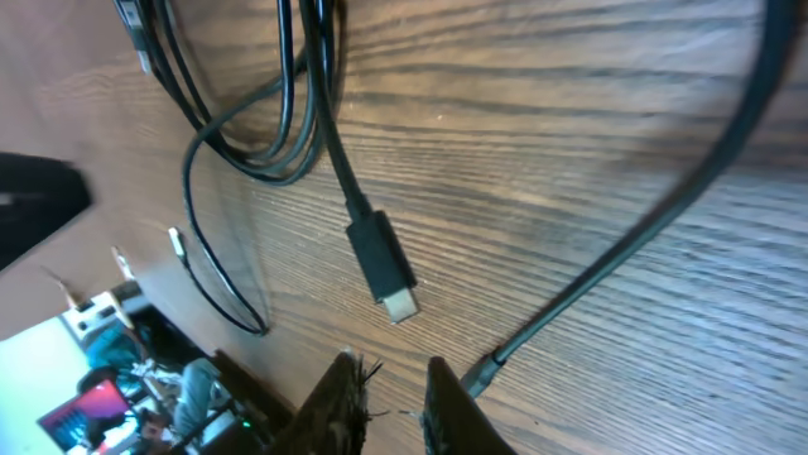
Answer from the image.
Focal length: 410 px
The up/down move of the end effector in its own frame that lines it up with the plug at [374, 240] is 2.5 centimeters up.
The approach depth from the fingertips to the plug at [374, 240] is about 2.0 centimeters.
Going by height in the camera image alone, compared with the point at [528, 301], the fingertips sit lower.
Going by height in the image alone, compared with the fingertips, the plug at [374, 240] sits higher.
